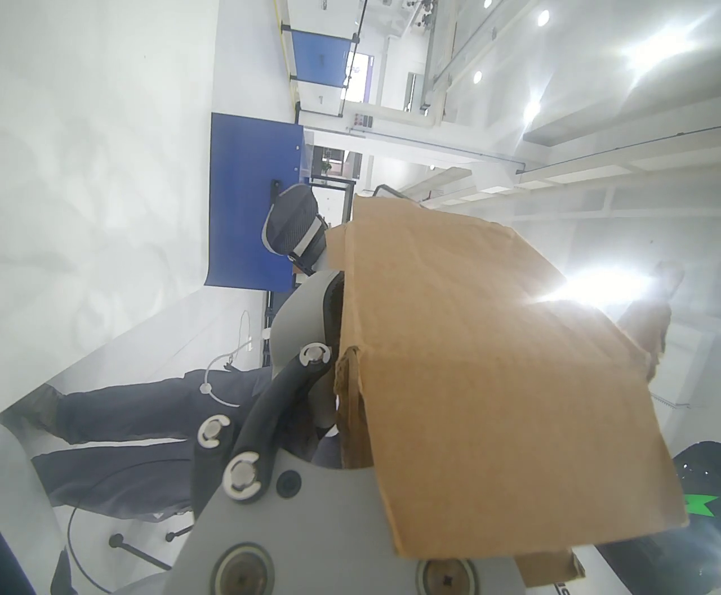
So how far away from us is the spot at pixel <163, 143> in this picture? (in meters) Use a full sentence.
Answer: The estimated depth of the spot at pixel <163, 143> from the camera is 0.37 meters.
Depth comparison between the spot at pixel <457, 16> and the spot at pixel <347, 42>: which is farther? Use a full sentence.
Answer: Given the spot at pixel <457, 16> and the spot at pixel <347, 42>, the farther one from the lens is the spot at pixel <457, 16>.
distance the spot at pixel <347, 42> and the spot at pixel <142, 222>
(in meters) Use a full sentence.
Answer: The vector from the spot at pixel <347, 42> to the spot at pixel <142, 222> has a length of 4.73 meters.
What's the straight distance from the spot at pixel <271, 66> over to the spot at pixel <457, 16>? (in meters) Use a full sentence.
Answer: The real-world distance between the spot at pixel <271, 66> and the spot at pixel <457, 16> is approximately 3.88 meters.
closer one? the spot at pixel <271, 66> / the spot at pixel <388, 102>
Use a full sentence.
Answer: Of the spot at pixel <271, 66> and the spot at pixel <388, 102>, the lower depth value goes to the spot at pixel <271, 66>.
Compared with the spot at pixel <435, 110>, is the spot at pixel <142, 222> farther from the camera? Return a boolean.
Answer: false
